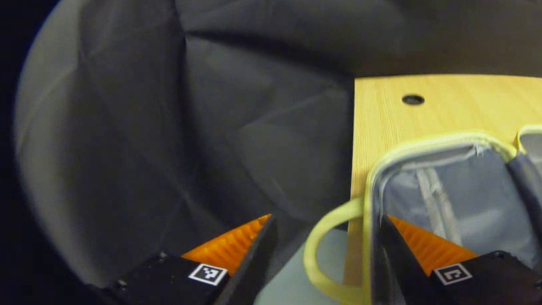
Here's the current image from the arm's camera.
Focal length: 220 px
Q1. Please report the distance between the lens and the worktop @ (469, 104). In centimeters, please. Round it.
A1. 25 centimeters

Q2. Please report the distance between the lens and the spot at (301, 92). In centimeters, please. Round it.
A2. 55 centimeters

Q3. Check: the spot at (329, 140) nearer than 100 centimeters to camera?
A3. yep

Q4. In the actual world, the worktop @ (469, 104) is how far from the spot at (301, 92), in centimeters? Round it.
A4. 42 centimeters

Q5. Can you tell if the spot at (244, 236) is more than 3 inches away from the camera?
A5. yep

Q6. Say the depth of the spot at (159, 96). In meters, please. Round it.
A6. 0.45 meters

